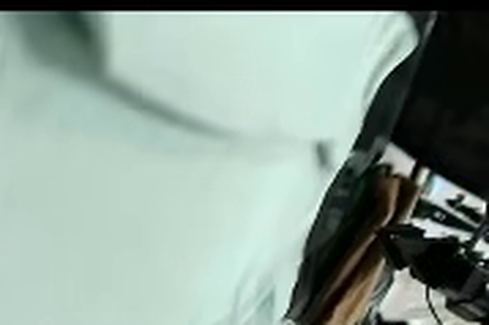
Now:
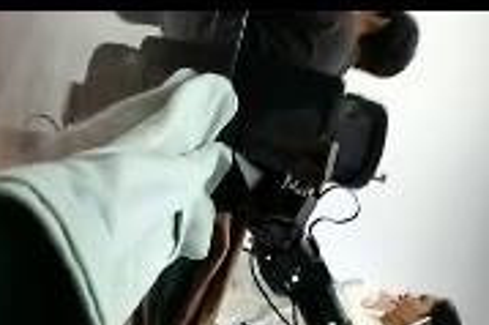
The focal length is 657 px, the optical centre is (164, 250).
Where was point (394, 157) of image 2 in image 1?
out of view
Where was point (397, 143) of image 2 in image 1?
out of view
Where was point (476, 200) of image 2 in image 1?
out of view
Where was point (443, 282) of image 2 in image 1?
out of view
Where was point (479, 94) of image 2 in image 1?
out of view
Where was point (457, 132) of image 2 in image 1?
out of view
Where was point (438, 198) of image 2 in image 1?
out of view
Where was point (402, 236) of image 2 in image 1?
out of view
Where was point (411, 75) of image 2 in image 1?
out of view
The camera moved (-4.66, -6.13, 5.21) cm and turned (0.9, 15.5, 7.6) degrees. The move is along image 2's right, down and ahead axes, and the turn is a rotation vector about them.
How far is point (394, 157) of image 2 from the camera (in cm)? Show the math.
Match in image 1: out of view, so can't triangulate
Depth ≈ 475.0 cm
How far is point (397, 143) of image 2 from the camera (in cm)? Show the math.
Match in image 1: out of view, so can't triangulate
Depth ≈ 471.3 cm
